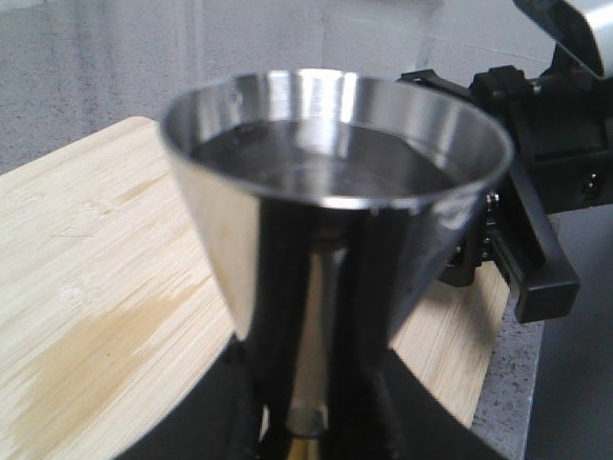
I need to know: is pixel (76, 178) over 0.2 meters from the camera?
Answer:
yes
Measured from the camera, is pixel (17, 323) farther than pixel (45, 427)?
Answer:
yes
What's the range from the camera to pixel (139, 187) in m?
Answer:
0.301 meters
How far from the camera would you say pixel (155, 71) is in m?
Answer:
0.498 meters
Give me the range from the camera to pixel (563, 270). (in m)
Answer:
0.178 meters
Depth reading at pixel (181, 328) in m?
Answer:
0.221 meters
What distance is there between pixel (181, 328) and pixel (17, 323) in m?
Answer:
0.065 meters
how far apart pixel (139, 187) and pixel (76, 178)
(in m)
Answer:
0.037 meters
